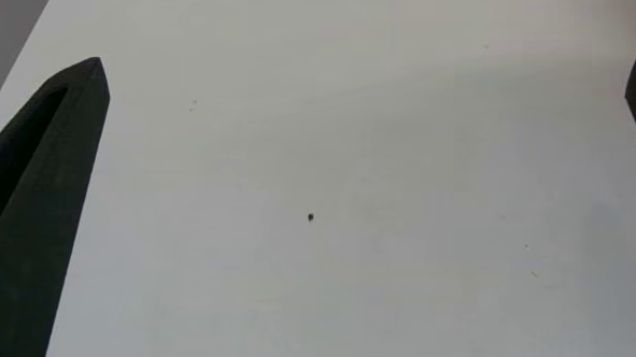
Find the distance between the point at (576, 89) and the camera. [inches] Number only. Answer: 16.2
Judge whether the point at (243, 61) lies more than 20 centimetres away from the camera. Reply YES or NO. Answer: YES
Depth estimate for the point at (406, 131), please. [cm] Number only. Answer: 40.4
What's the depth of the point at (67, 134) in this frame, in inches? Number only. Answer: 4.0
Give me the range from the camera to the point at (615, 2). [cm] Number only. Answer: 46.2
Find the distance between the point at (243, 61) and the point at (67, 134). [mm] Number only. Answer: 368
